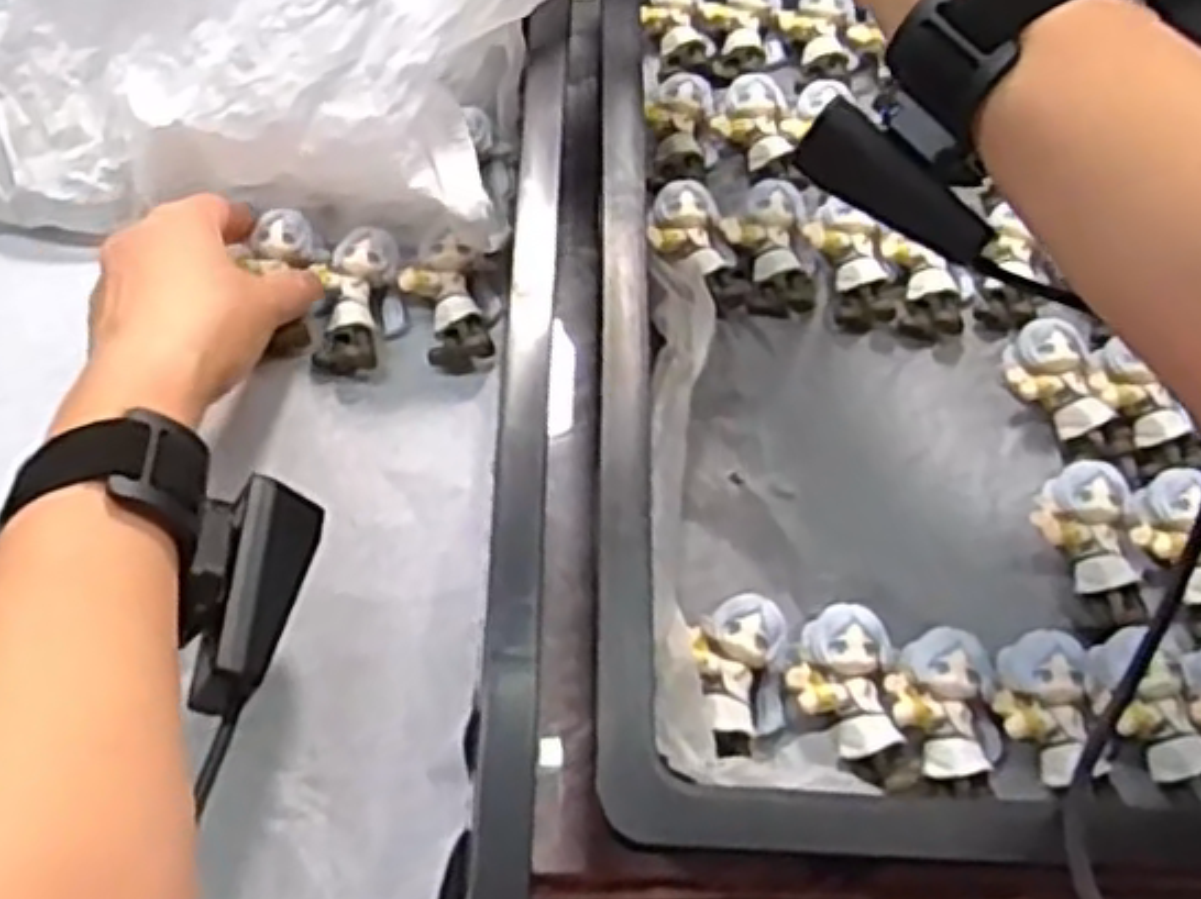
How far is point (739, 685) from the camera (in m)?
0.425
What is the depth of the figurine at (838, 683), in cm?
43.5
